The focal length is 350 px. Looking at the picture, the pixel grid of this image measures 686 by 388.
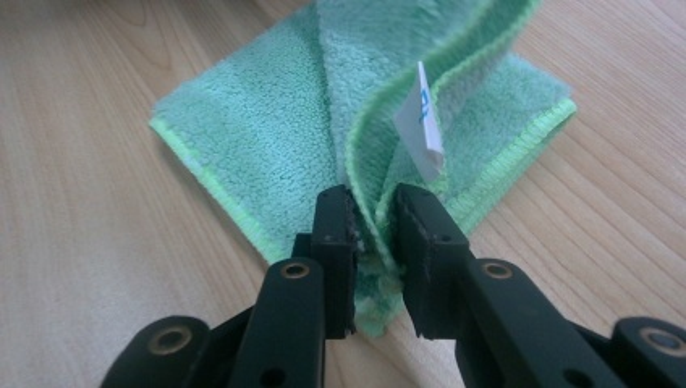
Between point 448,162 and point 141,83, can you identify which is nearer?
point 448,162

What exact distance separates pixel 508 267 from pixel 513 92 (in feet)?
0.267

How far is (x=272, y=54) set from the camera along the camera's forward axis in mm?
162

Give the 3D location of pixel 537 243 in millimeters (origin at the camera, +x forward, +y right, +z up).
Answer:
(126, 70, -18)

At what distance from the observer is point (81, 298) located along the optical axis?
12.3 cm

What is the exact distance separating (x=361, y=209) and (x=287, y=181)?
0.114ft

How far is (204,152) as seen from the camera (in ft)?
0.455

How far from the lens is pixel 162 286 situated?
124 mm

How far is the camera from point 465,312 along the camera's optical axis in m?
0.069

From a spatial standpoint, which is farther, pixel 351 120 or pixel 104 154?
pixel 104 154

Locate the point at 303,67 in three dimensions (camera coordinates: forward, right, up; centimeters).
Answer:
(15.6, -1.7, 5.6)

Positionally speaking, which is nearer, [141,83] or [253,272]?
[253,272]

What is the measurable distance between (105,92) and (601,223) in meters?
0.220

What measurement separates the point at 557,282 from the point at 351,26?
12.6 cm

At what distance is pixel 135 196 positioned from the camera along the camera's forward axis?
0.141m

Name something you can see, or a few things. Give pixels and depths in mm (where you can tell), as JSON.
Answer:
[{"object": "white care tag", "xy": [421, 122]}, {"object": "cloth", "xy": [267, 138], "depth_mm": 133}]

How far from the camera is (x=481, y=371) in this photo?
0.201 feet

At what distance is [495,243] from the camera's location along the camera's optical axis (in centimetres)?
12.6
